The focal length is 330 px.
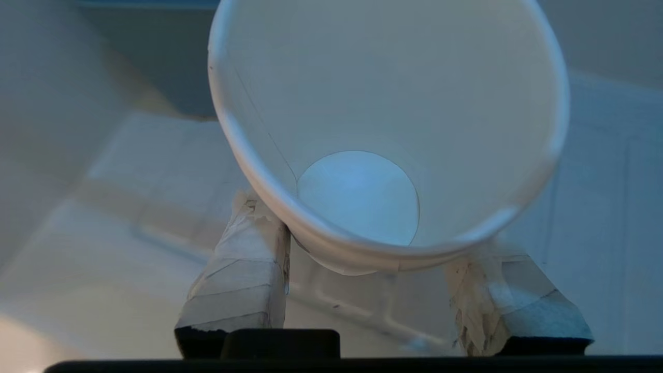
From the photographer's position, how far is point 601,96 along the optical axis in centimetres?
16.8

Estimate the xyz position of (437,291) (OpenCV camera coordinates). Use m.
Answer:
(0.044, 0.044, 0.141)

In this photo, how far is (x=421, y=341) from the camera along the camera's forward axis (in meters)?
0.135

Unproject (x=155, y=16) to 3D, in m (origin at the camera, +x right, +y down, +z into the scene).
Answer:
(-0.075, -0.072, 0.141)

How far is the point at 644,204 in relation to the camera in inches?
5.76

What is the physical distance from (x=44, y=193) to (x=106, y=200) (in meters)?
0.028

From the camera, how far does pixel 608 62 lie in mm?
170

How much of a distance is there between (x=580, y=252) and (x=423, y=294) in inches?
2.71

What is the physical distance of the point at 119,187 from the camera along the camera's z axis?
17.4 centimetres

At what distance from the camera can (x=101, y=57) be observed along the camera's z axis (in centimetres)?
17.0

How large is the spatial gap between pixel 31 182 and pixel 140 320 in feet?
0.287

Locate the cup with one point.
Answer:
[383, 129]

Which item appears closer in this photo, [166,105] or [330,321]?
[330,321]

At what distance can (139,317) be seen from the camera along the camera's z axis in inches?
5.84

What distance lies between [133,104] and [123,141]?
0.024 m

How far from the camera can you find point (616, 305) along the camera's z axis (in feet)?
0.436
